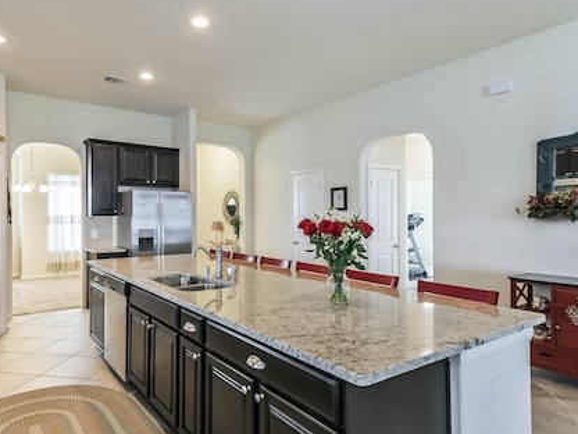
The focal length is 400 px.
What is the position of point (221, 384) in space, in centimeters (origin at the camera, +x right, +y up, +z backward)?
(-32, -77, -181)

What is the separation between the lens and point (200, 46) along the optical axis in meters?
3.80

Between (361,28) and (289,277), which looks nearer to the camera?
(289,277)

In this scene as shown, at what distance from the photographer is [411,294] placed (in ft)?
8.16

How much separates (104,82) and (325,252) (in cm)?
403

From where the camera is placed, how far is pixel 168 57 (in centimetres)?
402

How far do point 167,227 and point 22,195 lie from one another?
4.98 meters

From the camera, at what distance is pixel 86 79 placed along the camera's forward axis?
4551 millimetres

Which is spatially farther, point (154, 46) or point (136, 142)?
point (136, 142)

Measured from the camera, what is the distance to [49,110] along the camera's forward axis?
519cm

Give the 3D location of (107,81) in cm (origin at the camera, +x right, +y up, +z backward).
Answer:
(-219, 162, -463)

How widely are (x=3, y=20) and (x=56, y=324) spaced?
3.38 metres

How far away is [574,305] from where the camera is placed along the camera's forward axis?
3301 mm

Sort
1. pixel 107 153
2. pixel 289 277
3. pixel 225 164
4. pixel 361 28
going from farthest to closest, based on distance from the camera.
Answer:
pixel 225 164 > pixel 107 153 > pixel 361 28 > pixel 289 277

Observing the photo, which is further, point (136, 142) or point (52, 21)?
point (136, 142)

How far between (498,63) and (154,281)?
12.4 ft

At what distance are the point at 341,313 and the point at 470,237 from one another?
2931 mm

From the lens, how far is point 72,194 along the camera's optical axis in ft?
28.5

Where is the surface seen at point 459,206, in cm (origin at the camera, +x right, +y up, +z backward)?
(175, 11, -443)

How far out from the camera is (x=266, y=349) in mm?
1562

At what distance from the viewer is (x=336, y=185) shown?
5805mm

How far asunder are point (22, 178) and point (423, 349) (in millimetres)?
9270

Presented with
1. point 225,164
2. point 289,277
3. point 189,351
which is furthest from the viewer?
point 225,164
